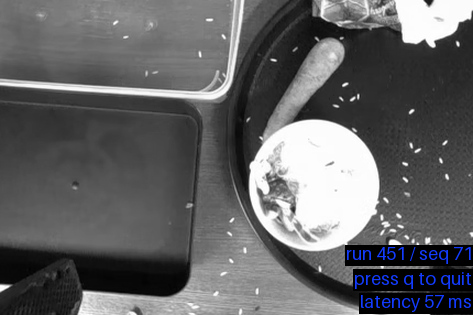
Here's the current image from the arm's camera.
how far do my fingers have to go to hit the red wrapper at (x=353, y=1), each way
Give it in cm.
9.8 right, then 4.9 up, then 31.9 forward
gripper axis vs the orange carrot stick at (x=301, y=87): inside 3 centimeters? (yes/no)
No
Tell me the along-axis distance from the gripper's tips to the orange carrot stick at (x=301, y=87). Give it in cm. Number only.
27.6
